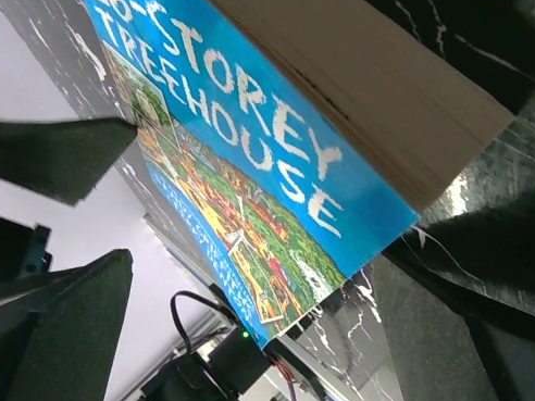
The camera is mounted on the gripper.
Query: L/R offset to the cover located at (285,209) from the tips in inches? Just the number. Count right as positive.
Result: 0.4
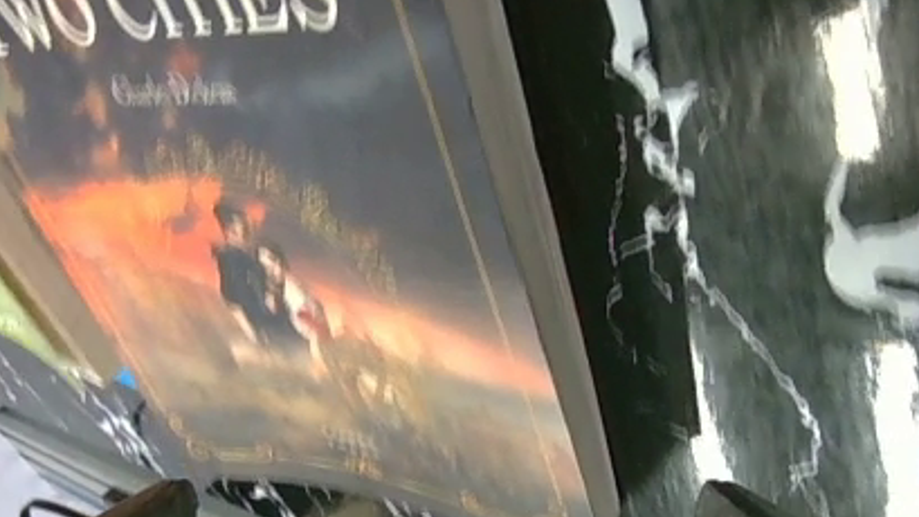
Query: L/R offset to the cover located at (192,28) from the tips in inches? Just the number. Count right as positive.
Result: -1.8
